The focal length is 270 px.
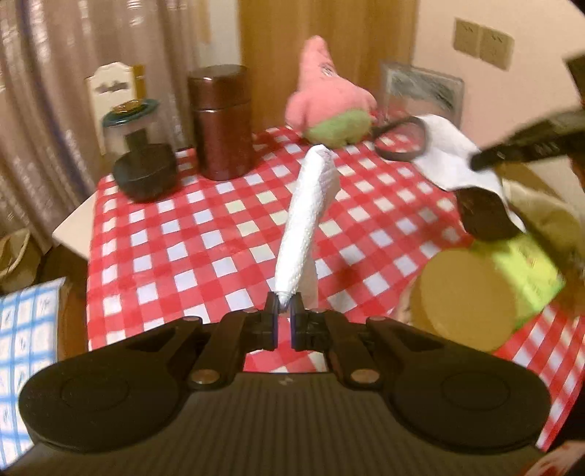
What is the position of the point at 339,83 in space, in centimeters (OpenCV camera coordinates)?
(10.7, -29.4, 47.3)

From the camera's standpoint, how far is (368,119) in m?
0.521

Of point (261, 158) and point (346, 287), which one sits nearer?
point (346, 287)

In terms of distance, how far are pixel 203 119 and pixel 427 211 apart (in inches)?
15.45

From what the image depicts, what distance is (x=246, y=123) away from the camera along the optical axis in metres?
0.437

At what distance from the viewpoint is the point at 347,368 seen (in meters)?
0.060

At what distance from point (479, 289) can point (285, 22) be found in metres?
0.576

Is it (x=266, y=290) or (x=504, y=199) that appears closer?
(x=504, y=199)

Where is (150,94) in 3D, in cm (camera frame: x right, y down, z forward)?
(-63.6, -65.0, 105.3)

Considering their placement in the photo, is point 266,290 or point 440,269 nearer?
point 440,269

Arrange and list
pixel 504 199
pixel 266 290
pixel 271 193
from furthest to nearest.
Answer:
1. pixel 271 193
2. pixel 266 290
3. pixel 504 199

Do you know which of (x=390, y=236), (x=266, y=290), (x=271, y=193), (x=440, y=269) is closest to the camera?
(x=440, y=269)

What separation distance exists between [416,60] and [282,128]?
1.534 feet

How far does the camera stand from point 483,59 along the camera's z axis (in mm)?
416

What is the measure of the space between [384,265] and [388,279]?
0.022 meters

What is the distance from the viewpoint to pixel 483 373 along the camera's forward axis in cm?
4.8

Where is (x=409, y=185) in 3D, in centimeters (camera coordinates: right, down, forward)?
(22.6, -8.7, 45.6)

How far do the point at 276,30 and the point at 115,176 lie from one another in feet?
1.394

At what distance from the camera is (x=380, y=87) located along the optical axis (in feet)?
1.796

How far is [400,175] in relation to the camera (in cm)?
47.5

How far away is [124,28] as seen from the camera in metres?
0.817

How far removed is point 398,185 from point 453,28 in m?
0.486

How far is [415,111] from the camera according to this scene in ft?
1.821
